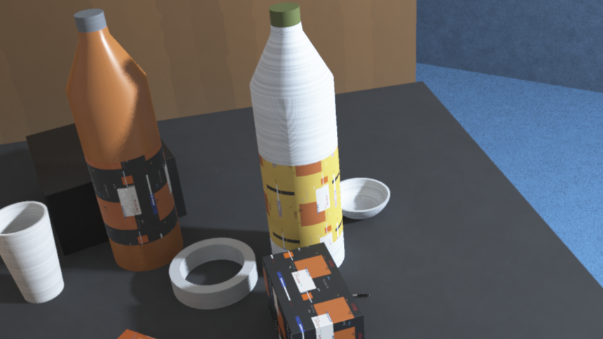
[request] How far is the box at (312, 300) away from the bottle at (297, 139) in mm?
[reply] around 164 mm
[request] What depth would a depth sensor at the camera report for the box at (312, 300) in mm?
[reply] around 624 mm
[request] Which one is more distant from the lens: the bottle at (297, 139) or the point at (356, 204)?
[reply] the point at (356, 204)
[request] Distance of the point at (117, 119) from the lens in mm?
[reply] around 700 mm
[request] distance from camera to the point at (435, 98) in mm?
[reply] around 1152 mm
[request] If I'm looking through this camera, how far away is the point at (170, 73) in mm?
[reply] around 1207 mm
